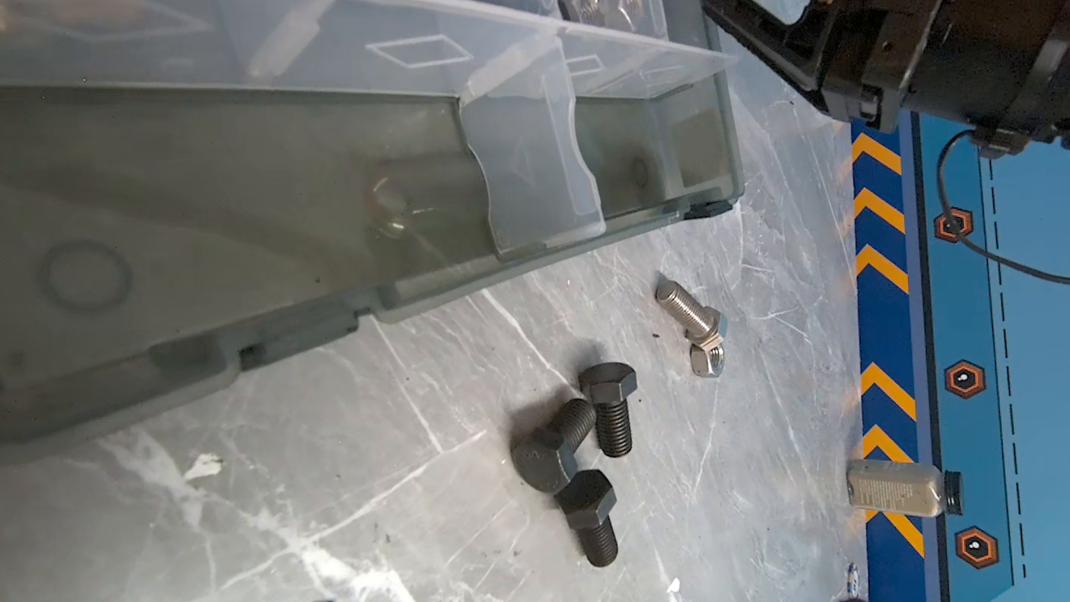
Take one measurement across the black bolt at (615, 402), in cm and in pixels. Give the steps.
Physical size: about 4.3 cm
Opposite edges: (602, 363), (631, 450)
Size in pixels = sqrt((631 - 602)^2 + (450 - 363)^2) = 92 px
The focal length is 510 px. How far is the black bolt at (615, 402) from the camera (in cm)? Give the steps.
Depth = focal length * physical size / size in pixels = 510 * 4.3 / 92 = 23.8 cm
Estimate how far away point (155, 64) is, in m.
0.117
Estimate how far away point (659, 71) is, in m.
0.243
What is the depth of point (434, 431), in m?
0.185
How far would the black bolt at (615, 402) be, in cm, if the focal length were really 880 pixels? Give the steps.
Depth = focal length * physical size / size in pixels = 880 * 4.3 / 92 = 41.1 cm
